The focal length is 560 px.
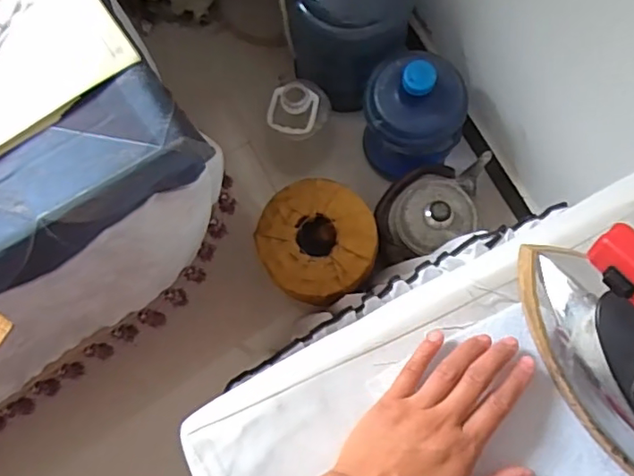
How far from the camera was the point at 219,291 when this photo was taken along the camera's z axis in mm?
1793

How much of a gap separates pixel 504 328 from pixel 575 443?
0.314ft

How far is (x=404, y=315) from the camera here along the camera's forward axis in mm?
449

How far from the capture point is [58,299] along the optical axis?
69.2 centimetres

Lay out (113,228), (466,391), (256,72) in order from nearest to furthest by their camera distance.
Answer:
(466,391), (113,228), (256,72)

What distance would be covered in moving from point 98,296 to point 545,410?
1.916ft

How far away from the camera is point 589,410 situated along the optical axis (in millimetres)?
409

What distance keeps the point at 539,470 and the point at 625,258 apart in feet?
0.597

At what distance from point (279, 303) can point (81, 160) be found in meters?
1.399

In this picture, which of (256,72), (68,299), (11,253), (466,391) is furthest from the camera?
(256,72)

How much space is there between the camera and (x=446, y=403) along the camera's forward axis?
0.388 m

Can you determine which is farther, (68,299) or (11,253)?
(68,299)

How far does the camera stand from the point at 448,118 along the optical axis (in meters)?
1.071

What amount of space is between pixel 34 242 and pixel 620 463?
518 mm

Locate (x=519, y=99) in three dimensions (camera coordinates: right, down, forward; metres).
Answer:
(0.393, -0.269, 1.089)

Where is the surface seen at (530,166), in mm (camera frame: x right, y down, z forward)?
(433, -144, 1134)

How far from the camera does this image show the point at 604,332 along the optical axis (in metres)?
0.384

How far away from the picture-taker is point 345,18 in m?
1.045

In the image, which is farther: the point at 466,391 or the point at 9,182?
the point at 9,182

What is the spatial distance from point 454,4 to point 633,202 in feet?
2.482

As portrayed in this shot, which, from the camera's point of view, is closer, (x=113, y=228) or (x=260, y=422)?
(x=260, y=422)

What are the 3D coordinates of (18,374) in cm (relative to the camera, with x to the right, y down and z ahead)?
(-41.9, 19.1, 78.6)

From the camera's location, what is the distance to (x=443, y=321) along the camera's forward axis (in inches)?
17.30
